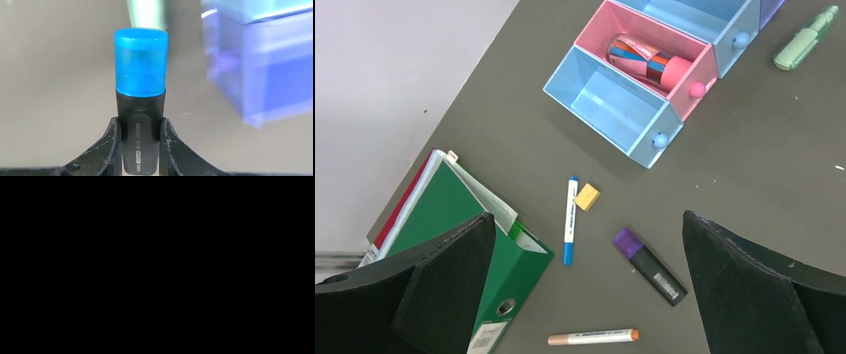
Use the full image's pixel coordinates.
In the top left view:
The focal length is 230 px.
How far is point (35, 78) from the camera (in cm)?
20.5
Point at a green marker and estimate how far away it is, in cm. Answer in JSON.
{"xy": [147, 0], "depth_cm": 17.5}
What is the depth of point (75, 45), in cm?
19.5
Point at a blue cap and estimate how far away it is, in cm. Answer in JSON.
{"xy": [141, 91], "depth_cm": 11.8}
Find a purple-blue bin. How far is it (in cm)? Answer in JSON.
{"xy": [278, 56], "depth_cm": 22.3}
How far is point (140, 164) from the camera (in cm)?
14.8
